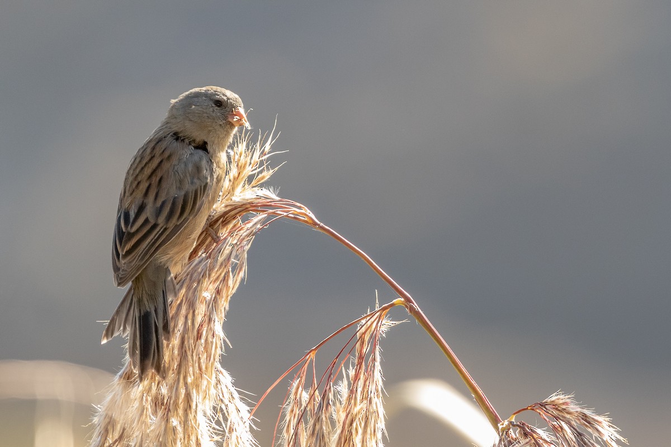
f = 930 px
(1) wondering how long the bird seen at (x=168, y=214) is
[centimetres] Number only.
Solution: 11.0
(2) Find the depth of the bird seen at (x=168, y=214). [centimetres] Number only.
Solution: 34.8
